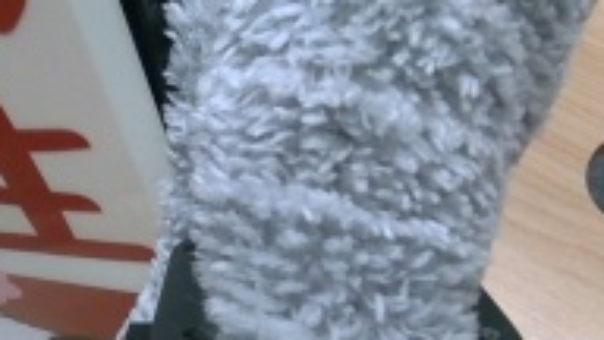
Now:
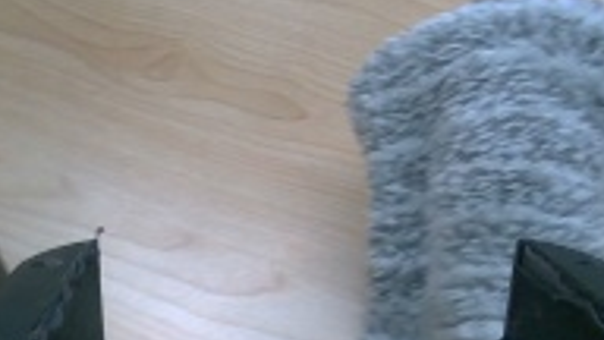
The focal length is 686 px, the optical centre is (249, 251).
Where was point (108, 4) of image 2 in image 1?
hidden
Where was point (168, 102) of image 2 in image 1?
out of view
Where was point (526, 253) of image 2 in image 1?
on the gripper
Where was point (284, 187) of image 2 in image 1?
out of view
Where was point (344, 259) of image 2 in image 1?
out of view
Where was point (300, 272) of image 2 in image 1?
out of view
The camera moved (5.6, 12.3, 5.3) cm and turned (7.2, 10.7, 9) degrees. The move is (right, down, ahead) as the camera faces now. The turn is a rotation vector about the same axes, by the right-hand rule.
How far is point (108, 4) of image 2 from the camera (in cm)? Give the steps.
In image 1: hidden, so can't triangulate
Depth ≈ 27.1 cm
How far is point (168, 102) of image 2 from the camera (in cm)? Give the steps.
In image 1: out of view, so can't triangulate
Depth ≈ 24.4 cm
